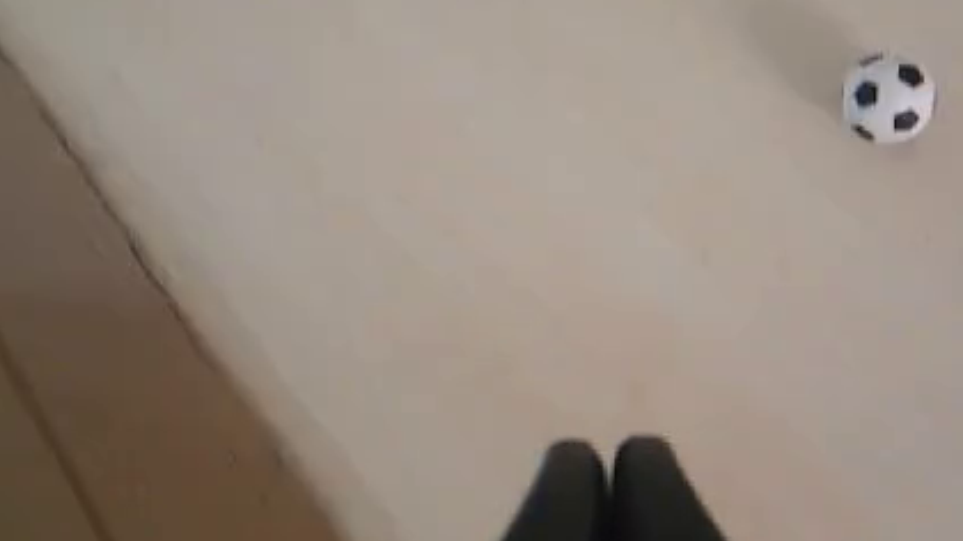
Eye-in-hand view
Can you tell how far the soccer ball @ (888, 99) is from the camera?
Maybe 44cm.
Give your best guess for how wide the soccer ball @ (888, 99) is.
Something like 3cm.
